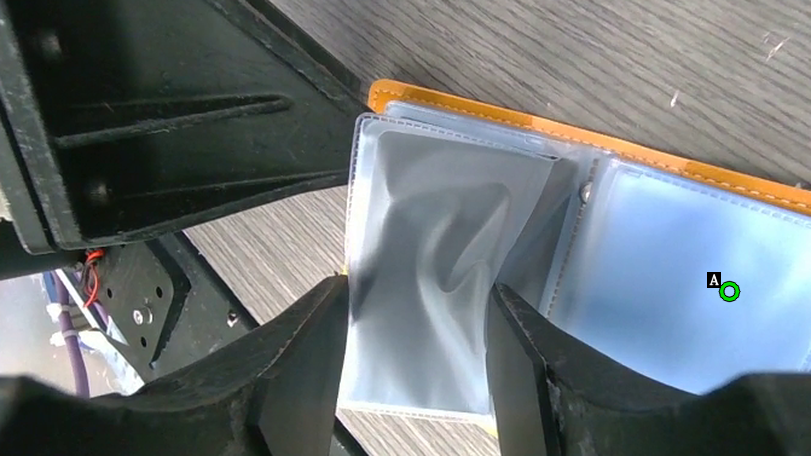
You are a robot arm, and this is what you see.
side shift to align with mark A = right: 3 in
